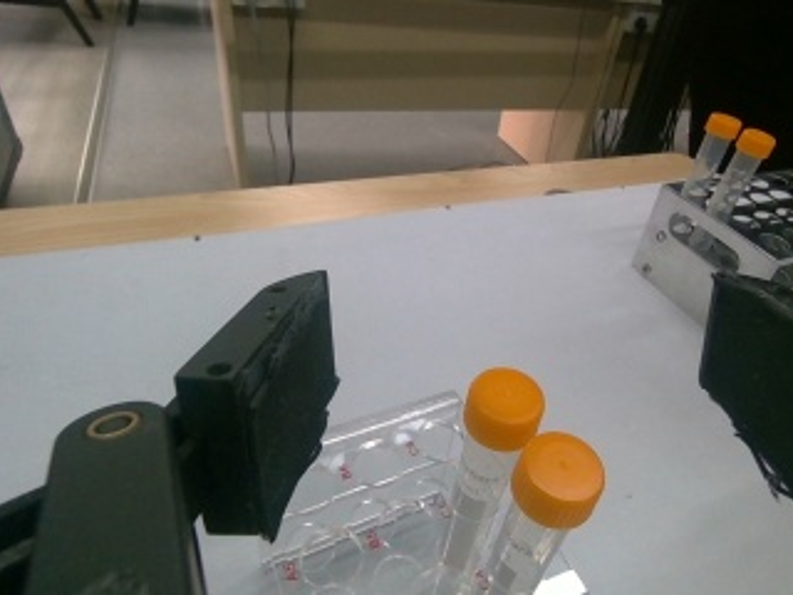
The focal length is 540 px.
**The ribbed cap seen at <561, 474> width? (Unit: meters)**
The ribbed cap seen at <561, 474> is roughly 0.020 m across.

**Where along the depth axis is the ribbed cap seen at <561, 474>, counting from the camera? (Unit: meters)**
The camera is separated from the ribbed cap seen at <561, 474> by 0.125 m.

